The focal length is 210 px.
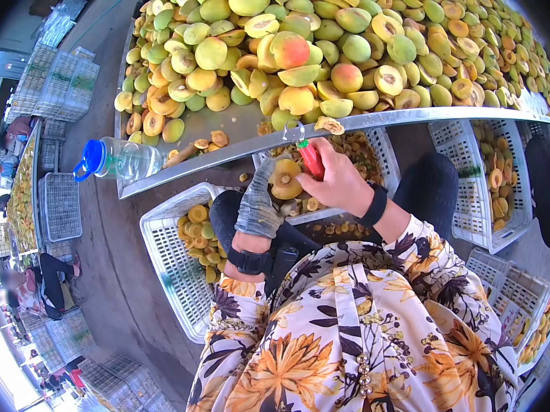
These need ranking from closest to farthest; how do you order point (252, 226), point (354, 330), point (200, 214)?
point (354, 330)
point (252, 226)
point (200, 214)

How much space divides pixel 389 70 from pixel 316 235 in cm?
63.3

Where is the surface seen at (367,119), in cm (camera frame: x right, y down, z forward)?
(16.7, -15.6, 33.1)

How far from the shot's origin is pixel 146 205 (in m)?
0.986

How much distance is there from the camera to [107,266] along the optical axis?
1.104 metres

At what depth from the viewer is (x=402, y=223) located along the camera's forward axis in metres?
0.249

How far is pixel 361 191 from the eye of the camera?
0.260m

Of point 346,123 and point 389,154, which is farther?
point 389,154

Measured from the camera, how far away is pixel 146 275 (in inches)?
40.21

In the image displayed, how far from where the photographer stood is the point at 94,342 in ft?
4.142

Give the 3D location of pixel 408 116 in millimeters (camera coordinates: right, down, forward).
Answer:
(251, -170, 315)

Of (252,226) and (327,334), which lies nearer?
(327,334)

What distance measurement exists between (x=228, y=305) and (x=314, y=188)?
0.220 meters

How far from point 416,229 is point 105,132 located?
171.0cm

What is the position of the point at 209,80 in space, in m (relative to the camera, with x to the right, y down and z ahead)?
(-0.131, -0.257, 0.364)

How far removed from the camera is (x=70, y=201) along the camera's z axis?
41.55 inches

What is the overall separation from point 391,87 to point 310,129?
0.602 ft

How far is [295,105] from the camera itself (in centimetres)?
34.0

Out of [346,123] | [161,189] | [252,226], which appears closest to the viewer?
[252,226]

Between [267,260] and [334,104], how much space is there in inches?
11.05

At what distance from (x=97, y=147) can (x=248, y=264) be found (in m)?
0.363

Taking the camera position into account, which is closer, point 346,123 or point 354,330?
point 354,330

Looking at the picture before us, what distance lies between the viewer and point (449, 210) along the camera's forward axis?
0.331 m
